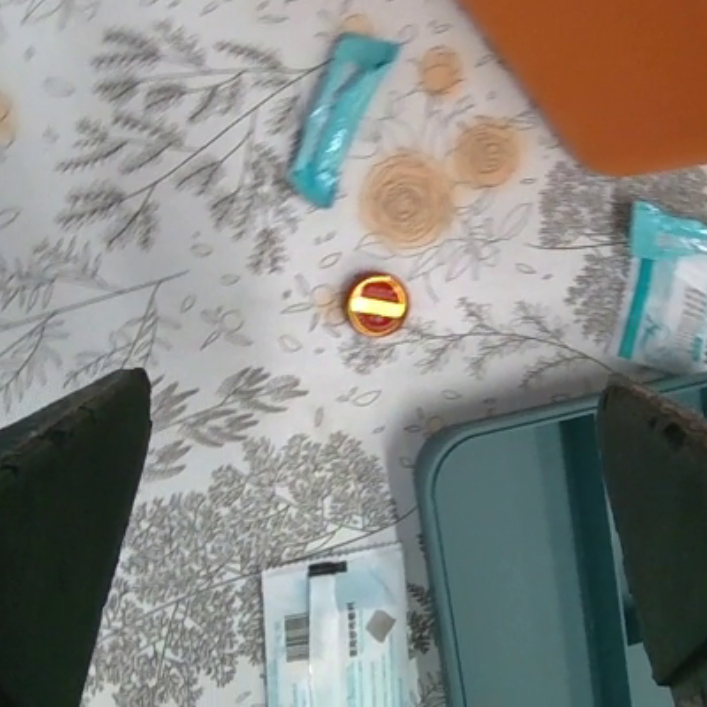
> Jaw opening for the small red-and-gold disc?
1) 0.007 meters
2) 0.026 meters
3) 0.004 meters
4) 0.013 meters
2
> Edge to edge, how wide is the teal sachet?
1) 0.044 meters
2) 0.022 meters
2
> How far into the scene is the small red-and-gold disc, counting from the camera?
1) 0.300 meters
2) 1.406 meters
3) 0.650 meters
1
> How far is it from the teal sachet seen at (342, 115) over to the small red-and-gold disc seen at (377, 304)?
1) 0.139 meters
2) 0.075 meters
2
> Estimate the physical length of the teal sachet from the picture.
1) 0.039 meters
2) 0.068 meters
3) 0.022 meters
2
